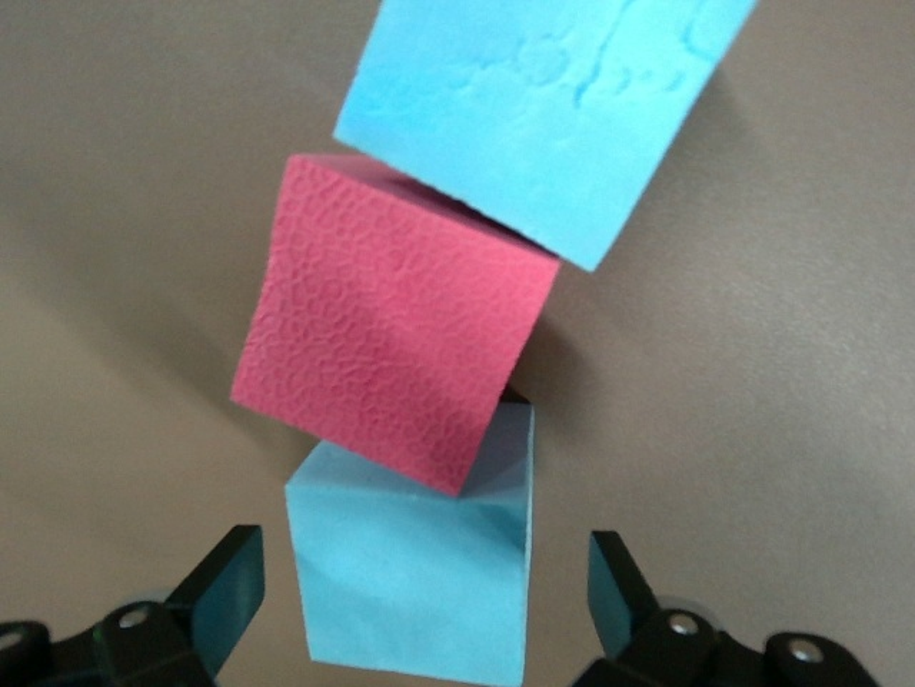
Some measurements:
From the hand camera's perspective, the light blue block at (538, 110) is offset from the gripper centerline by 11.1 cm up.
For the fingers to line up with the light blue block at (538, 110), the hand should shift 2.4 cm to the right.
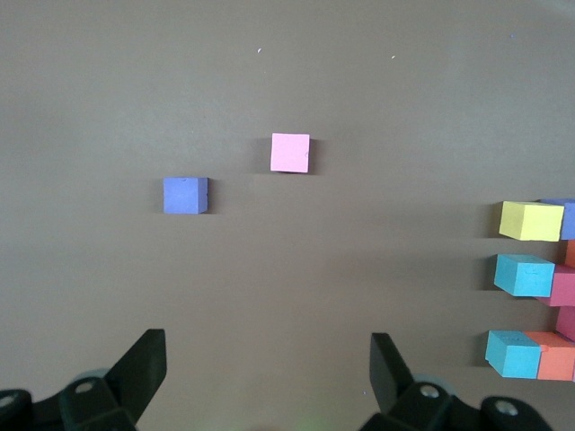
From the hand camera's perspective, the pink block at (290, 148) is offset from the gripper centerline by 14.0 cm up.
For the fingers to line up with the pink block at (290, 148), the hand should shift 1.0 cm to the right.
